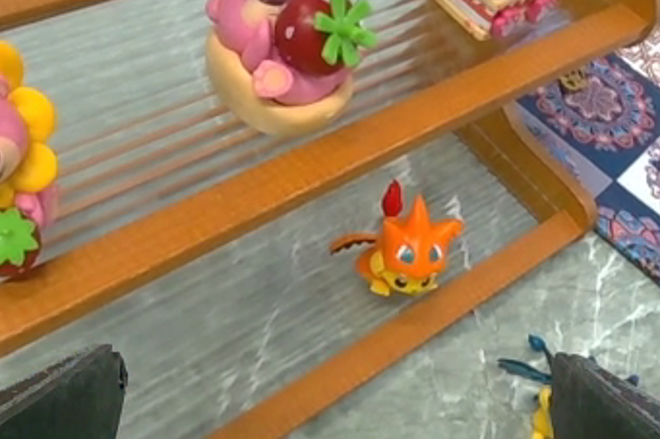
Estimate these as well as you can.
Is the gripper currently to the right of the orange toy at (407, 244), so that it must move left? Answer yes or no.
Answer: no
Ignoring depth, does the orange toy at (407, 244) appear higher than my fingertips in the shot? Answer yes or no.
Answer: Yes.
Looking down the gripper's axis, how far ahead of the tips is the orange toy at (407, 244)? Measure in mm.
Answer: That'd be 170 mm.
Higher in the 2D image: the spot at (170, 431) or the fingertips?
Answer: In the 2D image, the fingertips appear higher than the spot at (170, 431).
